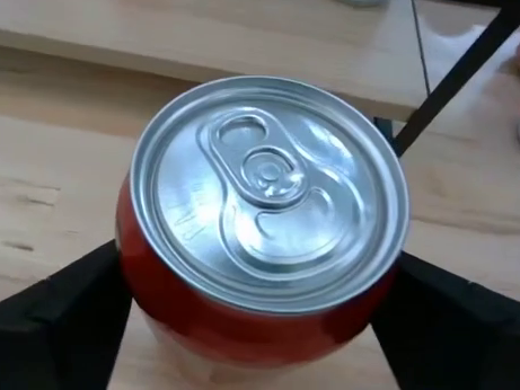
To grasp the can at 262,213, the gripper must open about 5 cm.
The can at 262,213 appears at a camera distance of 7 cm.
